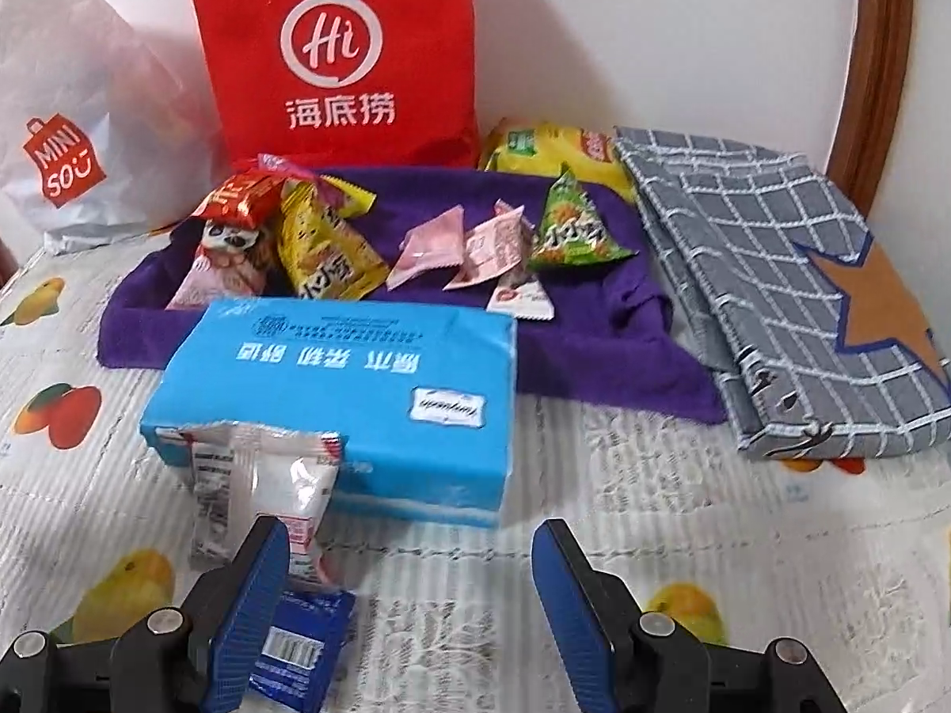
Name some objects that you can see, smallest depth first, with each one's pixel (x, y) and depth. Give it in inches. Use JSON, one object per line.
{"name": "white snack packet", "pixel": [241, 472], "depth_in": 6.8}
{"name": "blue tissue box", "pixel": [420, 398], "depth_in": 7.2}
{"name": "purple cloth", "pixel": [608, 342], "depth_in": 9.0}
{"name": "red snack bag", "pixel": [248, 199], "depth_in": 10.6}
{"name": "yellow snack bag", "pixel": [323, 256], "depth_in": 11.0}
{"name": "green snack bag", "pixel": [571, 231], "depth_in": 11.2}
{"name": "pink snack packet", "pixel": [493, 248], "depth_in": 11.6}
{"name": "pink snack packet", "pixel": [437, 242], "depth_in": 12.1}
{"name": "yellow snack bag", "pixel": [544, 148], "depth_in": 15.0}

